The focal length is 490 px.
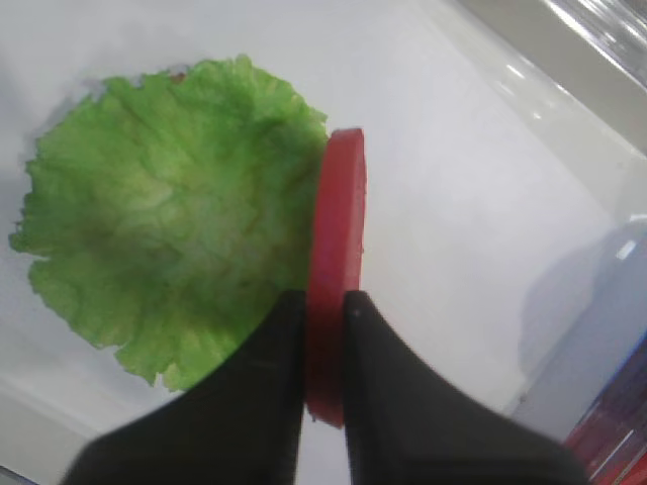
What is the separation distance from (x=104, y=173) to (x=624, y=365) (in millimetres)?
210

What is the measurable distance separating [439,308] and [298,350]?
128mm

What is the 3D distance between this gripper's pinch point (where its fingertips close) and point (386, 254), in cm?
9.0

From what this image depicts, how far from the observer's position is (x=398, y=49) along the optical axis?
0.633 ft

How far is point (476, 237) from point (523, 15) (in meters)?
0.088

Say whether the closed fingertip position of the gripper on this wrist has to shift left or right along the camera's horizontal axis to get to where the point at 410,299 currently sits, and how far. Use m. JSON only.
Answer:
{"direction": "right", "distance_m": 0.037}

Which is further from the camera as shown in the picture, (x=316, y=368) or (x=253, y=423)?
(x=316, y=368)

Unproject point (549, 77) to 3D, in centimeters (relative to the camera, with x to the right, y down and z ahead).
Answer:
(9.0, -6.1, 20.1)

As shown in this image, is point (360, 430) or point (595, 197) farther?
point (595, 197)

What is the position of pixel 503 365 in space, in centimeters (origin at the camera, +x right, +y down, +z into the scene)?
(7.9, 6.1, 22.2)

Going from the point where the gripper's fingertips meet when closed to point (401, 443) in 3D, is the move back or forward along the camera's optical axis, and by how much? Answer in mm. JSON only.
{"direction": "back", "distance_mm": 66}

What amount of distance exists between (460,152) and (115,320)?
149 mm

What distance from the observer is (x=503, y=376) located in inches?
8.77

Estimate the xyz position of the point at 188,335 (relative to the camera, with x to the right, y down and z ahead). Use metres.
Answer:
(-0.052, 0.041, 0.185)

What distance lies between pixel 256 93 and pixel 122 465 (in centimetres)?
13.8

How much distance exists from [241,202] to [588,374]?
0.161 meters

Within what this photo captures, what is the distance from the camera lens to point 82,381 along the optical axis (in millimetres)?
203

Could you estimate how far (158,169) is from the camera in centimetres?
17.2

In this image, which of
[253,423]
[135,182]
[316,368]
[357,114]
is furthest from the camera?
[357,114]

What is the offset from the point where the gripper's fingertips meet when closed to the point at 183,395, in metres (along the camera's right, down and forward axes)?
(-0.020, -0.001, -0.050)

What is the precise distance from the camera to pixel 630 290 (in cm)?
21.7

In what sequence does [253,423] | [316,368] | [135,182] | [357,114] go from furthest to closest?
1. [357,114]
2. [135,182]
3. [316,368]
4. [253,423]

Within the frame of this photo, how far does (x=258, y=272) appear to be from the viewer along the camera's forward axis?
184mm

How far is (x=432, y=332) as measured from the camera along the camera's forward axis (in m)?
0.216

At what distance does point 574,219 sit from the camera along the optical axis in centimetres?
21.3

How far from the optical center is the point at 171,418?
64 millimetres

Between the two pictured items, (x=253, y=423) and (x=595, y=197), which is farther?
(x=595, y=197)
